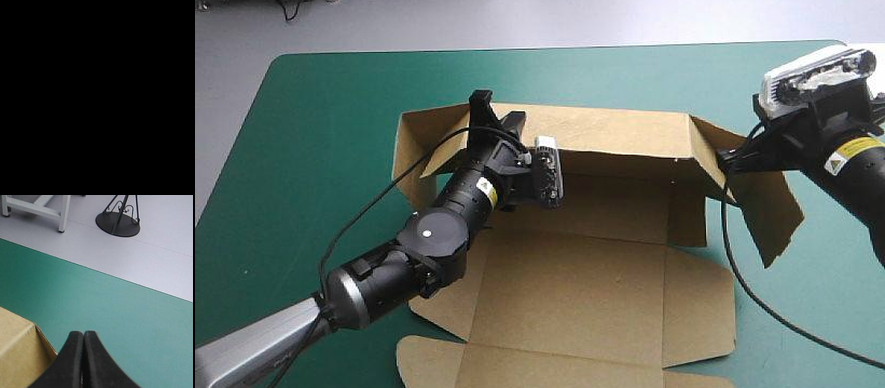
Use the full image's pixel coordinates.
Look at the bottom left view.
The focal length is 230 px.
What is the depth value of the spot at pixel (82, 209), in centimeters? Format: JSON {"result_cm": 264.8}
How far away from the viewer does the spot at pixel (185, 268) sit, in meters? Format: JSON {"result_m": 2.198}
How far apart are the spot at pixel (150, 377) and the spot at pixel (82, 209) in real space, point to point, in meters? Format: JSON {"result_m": 2.430}
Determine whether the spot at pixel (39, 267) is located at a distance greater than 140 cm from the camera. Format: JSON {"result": false}
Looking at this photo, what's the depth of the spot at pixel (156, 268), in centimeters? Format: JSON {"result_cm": 211.6}
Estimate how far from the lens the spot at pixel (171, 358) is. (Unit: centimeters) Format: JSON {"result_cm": 54.5}
